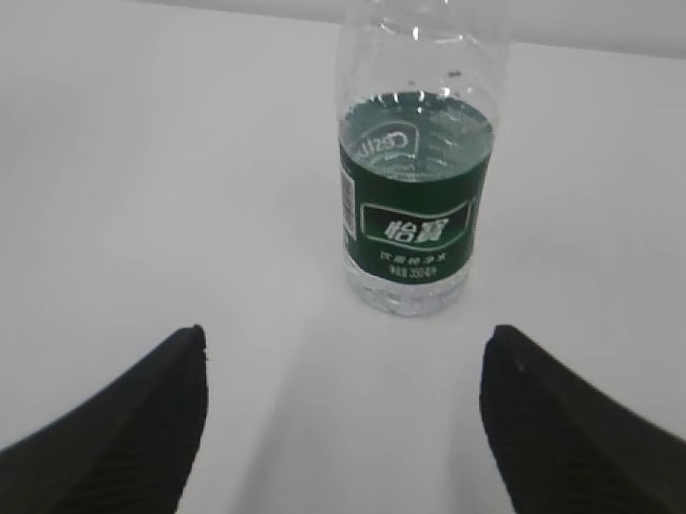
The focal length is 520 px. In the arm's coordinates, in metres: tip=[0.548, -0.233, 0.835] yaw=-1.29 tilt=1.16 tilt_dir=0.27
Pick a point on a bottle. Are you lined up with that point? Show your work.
Bottle: at (415, 224)
Going straight down, the gripper lands at: (329, 475)
Gap right in the picture ≈ 0.029 m
Gap up in the picture ≈ 0.070 m
Picture right, in the arm's axes = (cos(yaw), sin(yaw)) = (cos(-1.29), sin(-1.29)) = (0.277, -0.961)
Picture up, in the arm's axes = (-sin(yaw), cos(yaw)) = (0.961, 0.277)
Move = gap right × picture right + gap up × picture up = 0.029 × (0.277, -0.961) + 0.070 × (0.961, 0.277) = (0.075, -0.008) m
Target = tip + move = (0.548, -0.233) + (0.075, -0.008) = (0.623, -0.241) m
Distance to move = √(0.075² + (-0.008)²) = 0.075 m
Lined up (within 0.02 m)? 0.075 ≥ 0.02, so no
